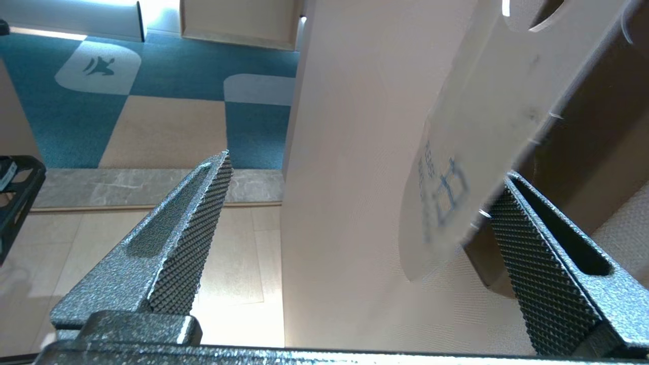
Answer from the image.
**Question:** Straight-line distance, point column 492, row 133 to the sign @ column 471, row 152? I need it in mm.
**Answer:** Best guess: 12 mm.

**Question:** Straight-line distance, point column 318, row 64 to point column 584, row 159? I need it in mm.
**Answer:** Best guess: 671 mm.

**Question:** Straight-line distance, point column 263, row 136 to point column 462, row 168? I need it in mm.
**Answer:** Best guess: 1748 mm.

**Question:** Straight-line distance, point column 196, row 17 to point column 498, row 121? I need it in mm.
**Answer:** Best guess: 3185 mm.

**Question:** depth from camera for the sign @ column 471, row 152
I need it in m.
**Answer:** Close to 0.119 m.

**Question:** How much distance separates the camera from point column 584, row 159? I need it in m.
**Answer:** I'd say 0.127 m.

